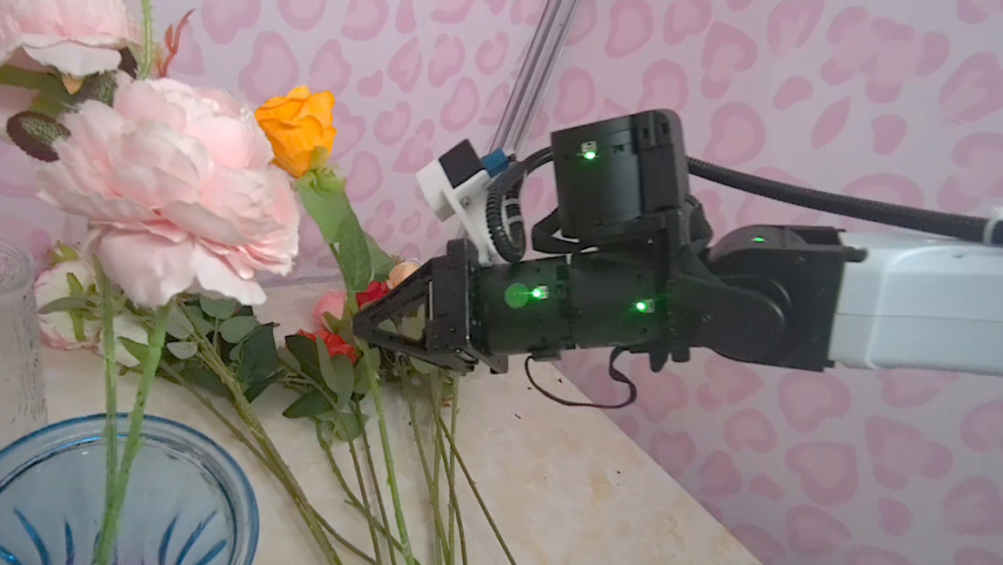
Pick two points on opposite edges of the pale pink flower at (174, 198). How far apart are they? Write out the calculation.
Real size ≈ 6.1 cm
Opposite edges: (102, 260), (259, 127)
Size in pixels = √((259 - 102)² + (260 - 127)²) = 206 px
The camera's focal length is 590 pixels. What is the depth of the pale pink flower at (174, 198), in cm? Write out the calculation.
Depth = focal length · real size / size in pixels = 590 · 6.1 / 206 = 17.5 cm
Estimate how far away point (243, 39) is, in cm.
60.8
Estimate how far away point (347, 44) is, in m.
0.679
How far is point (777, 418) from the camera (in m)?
0.708
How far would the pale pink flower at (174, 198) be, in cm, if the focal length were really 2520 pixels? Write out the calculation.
Depth = focal length · real size / size in pixels = 2520 · 6.1 / 206 = 74.6 cm
